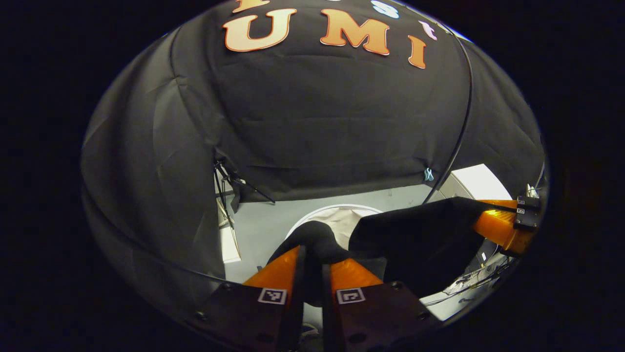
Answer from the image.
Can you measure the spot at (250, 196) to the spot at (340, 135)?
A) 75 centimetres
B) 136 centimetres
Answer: A
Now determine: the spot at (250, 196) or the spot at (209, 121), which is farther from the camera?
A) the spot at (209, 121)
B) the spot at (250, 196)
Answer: B
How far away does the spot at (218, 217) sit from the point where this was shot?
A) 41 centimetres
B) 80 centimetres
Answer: B
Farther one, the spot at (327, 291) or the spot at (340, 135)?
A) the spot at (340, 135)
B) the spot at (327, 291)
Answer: A
